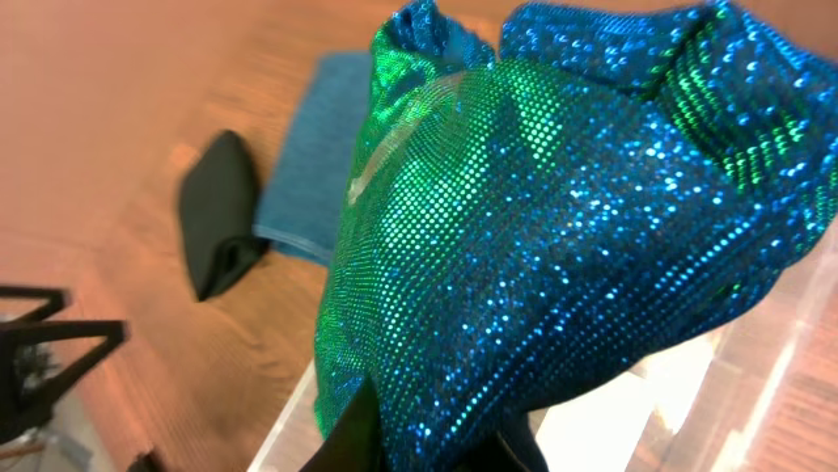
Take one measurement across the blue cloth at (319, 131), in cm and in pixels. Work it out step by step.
Actual size ≈ 28.4 cm
Edge pixels: (289, 254), (338, 54)
Size in pixels = sqrt((338 - 289)^2 + (254 - 54)^2) = 206 px
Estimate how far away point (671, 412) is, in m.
0.352
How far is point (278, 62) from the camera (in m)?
0.764
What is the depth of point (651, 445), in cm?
34.9
